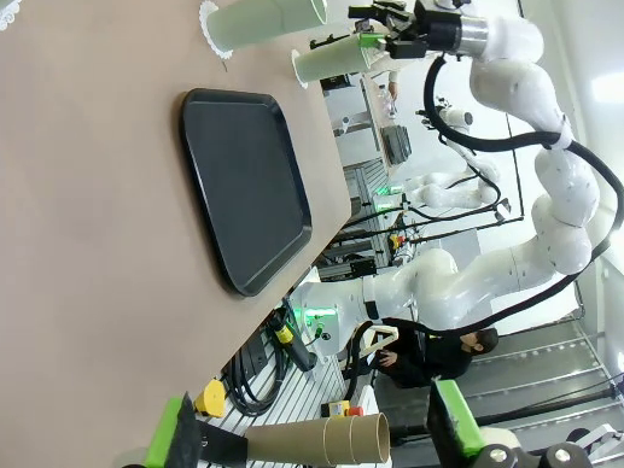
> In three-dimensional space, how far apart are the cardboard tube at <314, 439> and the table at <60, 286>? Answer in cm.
~50.7 cm
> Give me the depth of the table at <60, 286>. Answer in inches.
Its depth is about 10.7 in.
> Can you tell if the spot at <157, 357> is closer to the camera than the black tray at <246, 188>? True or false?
True
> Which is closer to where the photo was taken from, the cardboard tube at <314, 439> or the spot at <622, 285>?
The cardboard tube at <314, 439> is nearer.
